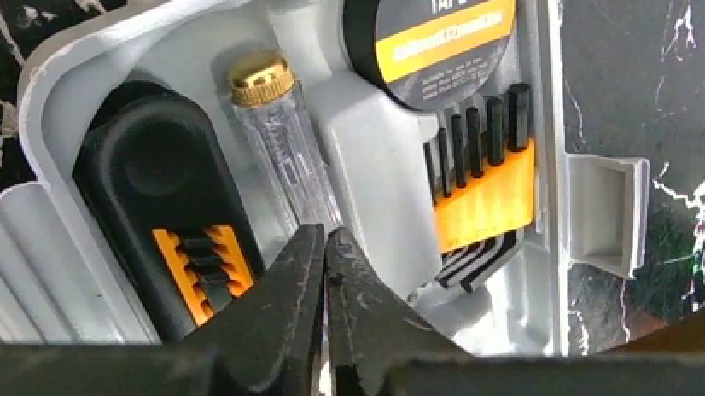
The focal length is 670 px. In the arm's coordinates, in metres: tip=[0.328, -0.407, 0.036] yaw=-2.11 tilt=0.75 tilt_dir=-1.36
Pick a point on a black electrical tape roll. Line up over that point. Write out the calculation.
Black electrical tape roll: pixel (454, 16)
Where the gripper would land: (274, 205)
Offset right in the picture ~ 0.036 m
Offset up in the picture ~ 0.047 m
Picture right, in the arm's axes = (cos(yaw), sin(yaw)) = (cos(-2.11), sin(-2.11)) = (-0.513, -0.858)
Picture up, in the arm's axes = (-sin(yaw), cos(yaw)) = (0.858, -0.513)
Move = offset right * picture right + offset up * picture up = 0.036 * (-0.513, -0.858) + 0.047 * (0.858, -0.513) = (0.022, -0.055) m
New position = tip + move = (0.328, -0.407) + (0.022, -0.055) = (0.350, -0.462) m
Length of the move = sqrt(0.022**2 + (-0.055)**2) = 0.059 m
Lined up already (within 0.02 m)? 0.059 >= 0.02, so no
